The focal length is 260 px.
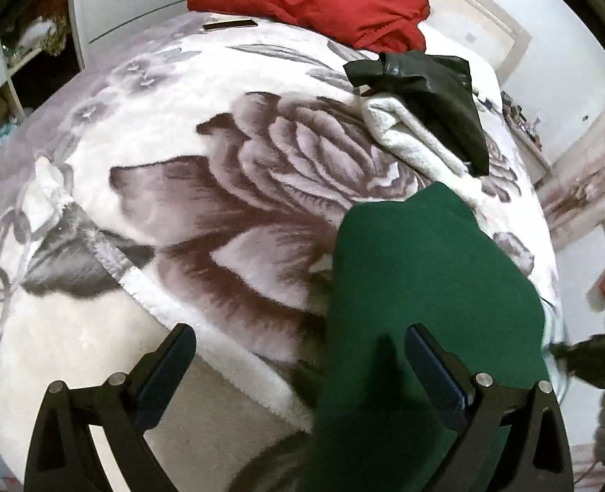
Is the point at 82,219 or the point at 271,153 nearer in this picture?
the point at 82,219

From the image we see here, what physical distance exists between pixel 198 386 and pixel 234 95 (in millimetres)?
368

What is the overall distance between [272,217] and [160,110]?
0.772ft

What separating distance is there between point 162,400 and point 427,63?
1.679ft

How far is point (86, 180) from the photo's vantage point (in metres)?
0.21

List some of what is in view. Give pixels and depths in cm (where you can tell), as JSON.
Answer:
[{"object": "dark green garment", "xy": [428, 300]}, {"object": "white fleece", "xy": [408, 134], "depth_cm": 33.8}, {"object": "flowered grey-and-white blanket", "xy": [212, 168], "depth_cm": 25.2}, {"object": "black garment", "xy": [433, 97], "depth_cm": 27.5}, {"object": "red cloth", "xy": [308, 1]}]

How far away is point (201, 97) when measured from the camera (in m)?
0.30

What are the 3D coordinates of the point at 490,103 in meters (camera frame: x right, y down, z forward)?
(0.822, -0.627, 0.746)

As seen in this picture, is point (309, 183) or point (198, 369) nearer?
point (198, 369)

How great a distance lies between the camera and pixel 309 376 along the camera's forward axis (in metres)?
0.19

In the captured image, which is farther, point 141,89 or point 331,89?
point 331,89

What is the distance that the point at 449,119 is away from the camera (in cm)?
29.6

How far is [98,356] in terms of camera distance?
147 millimetres

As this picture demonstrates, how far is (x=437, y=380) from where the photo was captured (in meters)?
0.08

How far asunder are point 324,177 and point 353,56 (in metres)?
0.49

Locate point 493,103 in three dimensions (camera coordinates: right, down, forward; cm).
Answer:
(84.1, -63.1, 74.3)

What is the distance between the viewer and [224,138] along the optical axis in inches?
10.83

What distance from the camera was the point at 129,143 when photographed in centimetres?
24.3
